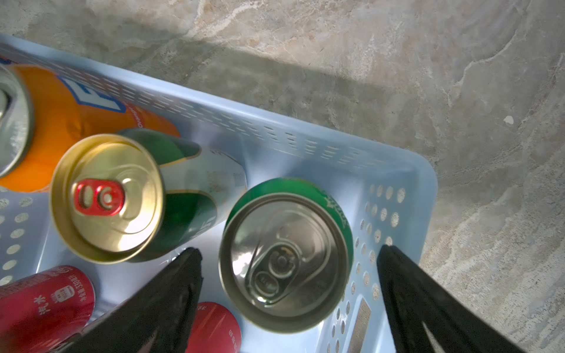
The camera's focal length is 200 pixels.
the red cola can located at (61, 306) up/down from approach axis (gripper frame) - 8.8cm down.
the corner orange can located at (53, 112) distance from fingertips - 14.3cm.
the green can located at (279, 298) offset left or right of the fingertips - 0.3cm left.
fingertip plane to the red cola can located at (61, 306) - 4.4cm.
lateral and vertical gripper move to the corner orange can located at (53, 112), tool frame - 11.9cm left, then 6.9cm up.
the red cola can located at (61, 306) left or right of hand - Left.
